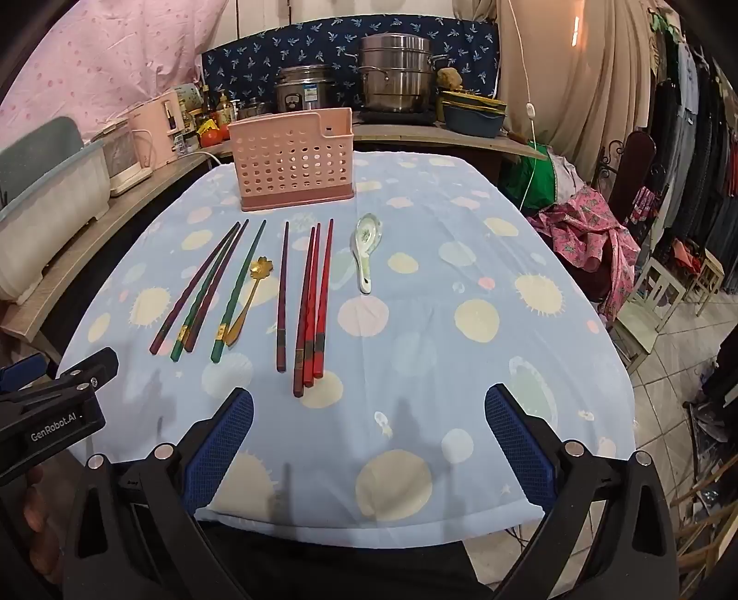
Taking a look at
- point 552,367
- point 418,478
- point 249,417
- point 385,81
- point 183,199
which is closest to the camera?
point 249,417

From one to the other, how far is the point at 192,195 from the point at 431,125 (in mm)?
846

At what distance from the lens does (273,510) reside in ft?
0.47

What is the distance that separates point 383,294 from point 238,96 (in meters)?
1.48

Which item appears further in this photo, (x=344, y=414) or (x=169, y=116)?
(x=169, y=116)

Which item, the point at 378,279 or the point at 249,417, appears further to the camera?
the point at 378,279

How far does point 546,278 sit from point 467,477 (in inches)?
9.91

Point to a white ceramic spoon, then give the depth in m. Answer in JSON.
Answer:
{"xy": [367, 252], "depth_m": 0.323}

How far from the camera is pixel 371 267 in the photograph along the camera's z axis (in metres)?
0.30

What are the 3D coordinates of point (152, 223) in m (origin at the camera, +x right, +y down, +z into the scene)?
(-0.423, -0.168, 0.417)

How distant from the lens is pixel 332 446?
0.17 metres

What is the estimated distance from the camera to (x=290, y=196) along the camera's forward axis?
40.6 cm

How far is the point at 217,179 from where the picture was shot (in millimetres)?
529

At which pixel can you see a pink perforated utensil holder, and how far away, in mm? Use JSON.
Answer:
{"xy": [293, 159], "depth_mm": 371}

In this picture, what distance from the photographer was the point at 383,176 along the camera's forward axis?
0.51 metres

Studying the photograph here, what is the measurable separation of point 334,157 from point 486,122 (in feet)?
2.25

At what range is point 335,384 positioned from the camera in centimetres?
20.8

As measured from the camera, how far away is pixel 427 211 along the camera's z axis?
1.294ft

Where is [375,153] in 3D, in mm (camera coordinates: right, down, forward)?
(12, -390, 635)
